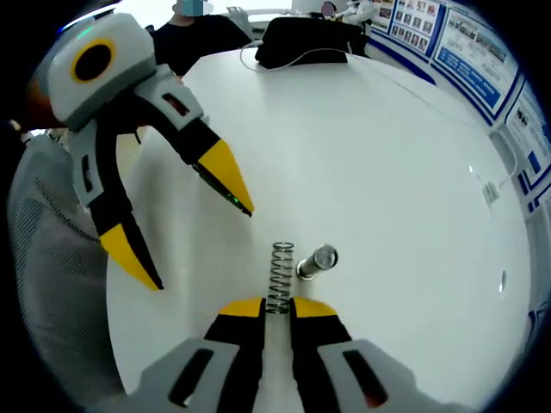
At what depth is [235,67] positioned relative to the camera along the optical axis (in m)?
0.289

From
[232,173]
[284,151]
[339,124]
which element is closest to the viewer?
[232,173]

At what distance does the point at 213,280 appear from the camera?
126mm

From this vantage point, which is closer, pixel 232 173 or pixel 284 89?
pixel 232 173

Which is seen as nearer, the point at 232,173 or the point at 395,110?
the point at 232,173

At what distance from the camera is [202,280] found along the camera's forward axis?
126mm

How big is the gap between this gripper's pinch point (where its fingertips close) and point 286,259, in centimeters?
2.7

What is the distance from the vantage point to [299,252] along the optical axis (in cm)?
13.7

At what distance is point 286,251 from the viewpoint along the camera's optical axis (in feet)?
0.444

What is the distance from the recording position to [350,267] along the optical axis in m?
0.131

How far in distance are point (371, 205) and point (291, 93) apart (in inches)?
7.92

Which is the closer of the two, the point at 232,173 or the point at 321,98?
the point at 232,173

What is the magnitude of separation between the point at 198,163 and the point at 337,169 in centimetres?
12.9

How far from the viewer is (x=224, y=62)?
31.1 centimetres

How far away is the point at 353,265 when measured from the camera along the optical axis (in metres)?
0.132

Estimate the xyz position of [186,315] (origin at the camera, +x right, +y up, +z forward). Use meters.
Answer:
(-0.073, -0.082, 0.113)

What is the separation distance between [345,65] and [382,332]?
505mm

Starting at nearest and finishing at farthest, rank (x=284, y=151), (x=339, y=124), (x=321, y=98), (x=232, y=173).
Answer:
1. (x=232, y=173)
2. (x=284, y=151)
3. (x=339, y=124)
4. (x=321, y=98)

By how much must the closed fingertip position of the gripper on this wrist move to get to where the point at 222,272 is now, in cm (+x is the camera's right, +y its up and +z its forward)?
(-4.7, 1.6, 0.4)

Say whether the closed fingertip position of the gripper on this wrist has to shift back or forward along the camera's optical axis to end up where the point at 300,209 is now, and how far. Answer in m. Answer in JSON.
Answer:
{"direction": "forward", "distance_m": 0.026}

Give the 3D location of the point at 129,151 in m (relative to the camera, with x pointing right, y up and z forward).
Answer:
(-0.219, 0.090, 0.188)

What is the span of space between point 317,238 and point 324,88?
253mm

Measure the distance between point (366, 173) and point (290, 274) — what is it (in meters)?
0.125

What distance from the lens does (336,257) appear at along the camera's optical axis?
0.254ft

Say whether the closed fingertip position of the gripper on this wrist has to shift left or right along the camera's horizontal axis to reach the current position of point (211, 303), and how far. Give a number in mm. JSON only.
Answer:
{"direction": "left", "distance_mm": 55}

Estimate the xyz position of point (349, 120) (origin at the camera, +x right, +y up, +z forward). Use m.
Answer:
(0.094, 0.121, 0.206)

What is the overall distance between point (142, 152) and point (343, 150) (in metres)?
0.254
